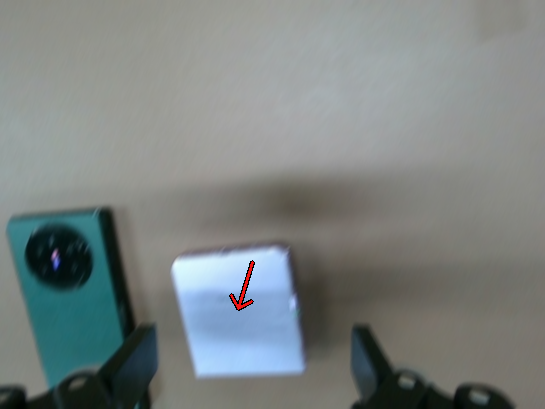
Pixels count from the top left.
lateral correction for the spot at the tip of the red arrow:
left
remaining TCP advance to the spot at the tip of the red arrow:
43 millimeters
